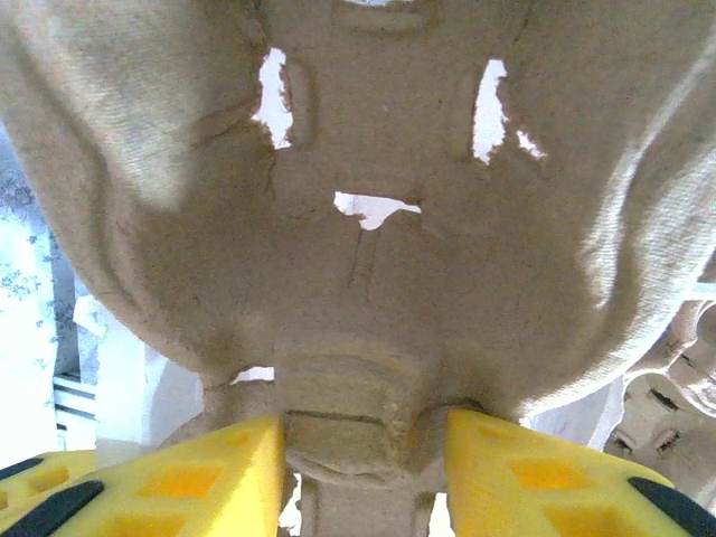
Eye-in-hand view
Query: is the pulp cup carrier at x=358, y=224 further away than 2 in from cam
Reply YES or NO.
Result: YES
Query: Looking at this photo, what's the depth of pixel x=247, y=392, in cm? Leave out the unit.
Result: 9.7
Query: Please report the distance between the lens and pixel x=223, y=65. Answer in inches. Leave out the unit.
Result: 3.1
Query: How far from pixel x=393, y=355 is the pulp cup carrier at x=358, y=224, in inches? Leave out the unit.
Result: 1.4
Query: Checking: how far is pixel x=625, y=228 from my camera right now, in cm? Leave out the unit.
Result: 6.8
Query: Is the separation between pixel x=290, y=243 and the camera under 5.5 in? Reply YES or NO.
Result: YES
